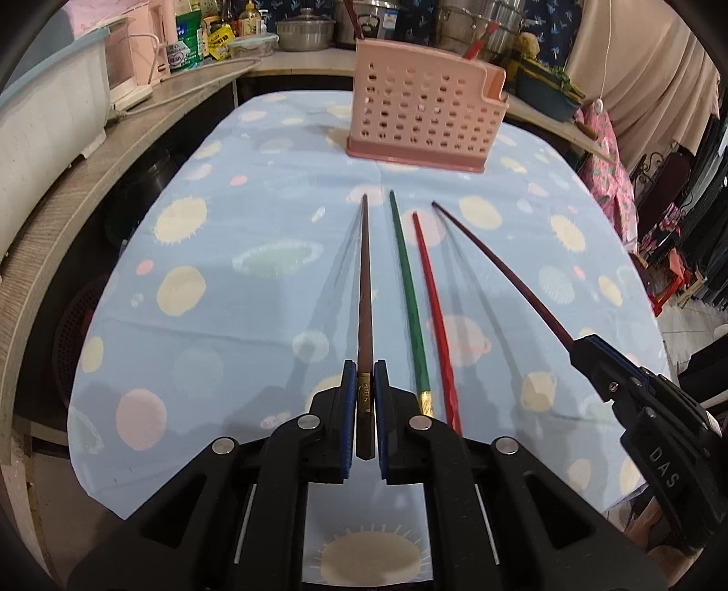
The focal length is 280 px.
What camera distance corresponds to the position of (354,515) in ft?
0.426

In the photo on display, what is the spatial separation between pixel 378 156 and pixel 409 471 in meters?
0.328

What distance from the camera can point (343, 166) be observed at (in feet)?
0.981

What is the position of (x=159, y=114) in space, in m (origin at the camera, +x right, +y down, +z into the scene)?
(-0.298, -0.261, 0.256)

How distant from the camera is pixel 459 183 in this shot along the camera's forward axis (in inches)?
12.05

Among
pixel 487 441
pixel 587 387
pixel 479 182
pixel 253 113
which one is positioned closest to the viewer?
pixel 487 441

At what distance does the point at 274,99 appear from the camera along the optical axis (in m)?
0.424

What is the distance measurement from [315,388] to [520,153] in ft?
1.633

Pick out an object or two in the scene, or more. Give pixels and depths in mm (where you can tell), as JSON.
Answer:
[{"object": "green chopstick", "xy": [409, 291], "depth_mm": 215}, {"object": "tabletop", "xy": [218, 291], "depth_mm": 199}, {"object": "bright red chopstick", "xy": [434, 309], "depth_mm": 209}, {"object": "pink basket", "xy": [423, 121], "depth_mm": 269}, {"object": "brown chopstick", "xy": [365, 291]}]

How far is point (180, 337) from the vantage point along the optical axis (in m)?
0.175

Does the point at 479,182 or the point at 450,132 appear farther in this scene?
the point at 479,182

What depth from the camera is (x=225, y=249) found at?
22.0 cm

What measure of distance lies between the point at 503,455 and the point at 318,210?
245 millimetres

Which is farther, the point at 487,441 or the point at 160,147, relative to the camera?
the point at 160,147

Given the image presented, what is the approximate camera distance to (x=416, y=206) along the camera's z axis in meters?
0.272

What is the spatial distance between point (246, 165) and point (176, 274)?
6.46 inches

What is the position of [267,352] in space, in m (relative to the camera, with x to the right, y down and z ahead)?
(-0.067, 0.039, 0.180)

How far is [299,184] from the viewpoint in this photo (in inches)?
10.81
